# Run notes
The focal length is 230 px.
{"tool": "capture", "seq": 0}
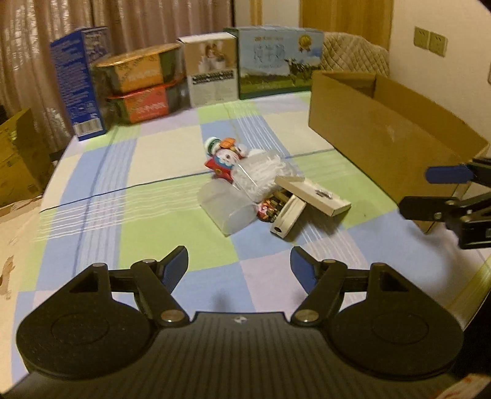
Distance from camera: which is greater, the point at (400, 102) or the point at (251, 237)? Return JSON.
{"estimate": "point at (400, 102)"}
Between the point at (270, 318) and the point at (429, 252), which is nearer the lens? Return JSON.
{"estimate": "point at (270, 318)"}
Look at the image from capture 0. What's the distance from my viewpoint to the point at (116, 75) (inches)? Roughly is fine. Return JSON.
{"estimate_in": 16}
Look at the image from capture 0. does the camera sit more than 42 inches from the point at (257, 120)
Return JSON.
{"estimate": false}
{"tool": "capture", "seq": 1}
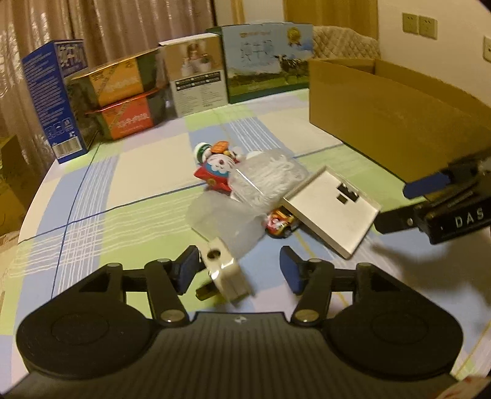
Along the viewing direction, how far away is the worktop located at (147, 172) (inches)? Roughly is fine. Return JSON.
{"estimate_in": 13}
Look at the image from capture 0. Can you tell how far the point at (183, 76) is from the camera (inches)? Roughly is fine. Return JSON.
{"estimate_in": 20}
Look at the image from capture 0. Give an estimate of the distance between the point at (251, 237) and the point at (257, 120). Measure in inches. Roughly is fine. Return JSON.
{"estimate_in": 12}
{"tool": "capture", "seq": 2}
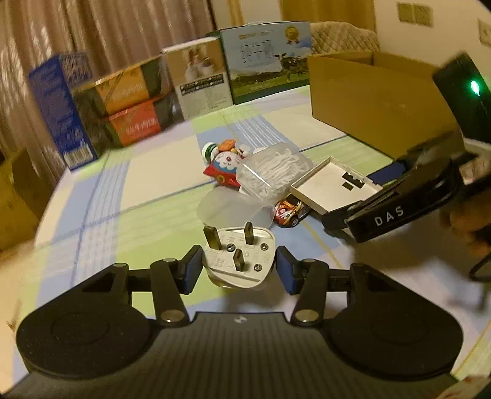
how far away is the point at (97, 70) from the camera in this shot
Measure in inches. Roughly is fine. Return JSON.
{"estimate_in": 40}
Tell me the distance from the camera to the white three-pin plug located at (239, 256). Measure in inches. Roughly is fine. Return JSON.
{"estimate_in": 5}
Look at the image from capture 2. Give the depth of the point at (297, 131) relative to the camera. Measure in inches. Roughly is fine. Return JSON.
{"estimate_in": 15}
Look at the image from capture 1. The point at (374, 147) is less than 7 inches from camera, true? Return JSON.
{"estimate": false}
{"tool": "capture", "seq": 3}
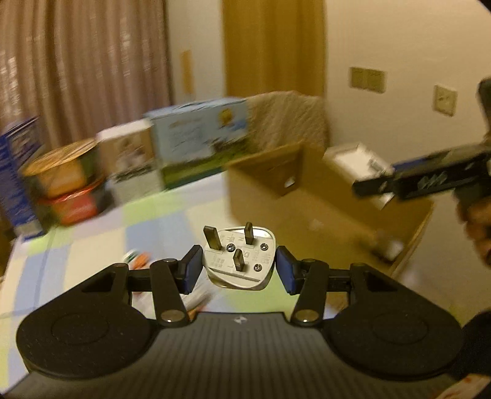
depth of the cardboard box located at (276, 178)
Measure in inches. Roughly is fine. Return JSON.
{"estimate_in": 20}
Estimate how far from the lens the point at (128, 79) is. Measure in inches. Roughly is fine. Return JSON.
{"estimate_in": 44}
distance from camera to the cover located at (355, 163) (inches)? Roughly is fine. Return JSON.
{"estimate_in": 9}
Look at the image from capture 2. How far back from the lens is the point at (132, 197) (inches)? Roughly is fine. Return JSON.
{"estimate_in": 13}
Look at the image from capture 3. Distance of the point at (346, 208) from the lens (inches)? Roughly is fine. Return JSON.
{"estimate_in": 18}
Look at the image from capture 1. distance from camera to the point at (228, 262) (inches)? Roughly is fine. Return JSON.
{"estimate_in": 6}
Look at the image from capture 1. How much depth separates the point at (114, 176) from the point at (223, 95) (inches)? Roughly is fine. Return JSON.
{"estimate_in": 7}
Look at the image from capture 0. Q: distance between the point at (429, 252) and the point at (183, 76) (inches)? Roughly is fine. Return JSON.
{"estimate_in": 24}
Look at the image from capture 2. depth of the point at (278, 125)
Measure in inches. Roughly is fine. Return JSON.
{"estimate_in": 16}
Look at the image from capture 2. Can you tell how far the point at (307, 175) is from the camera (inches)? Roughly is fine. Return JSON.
{"estimate_in": 10}
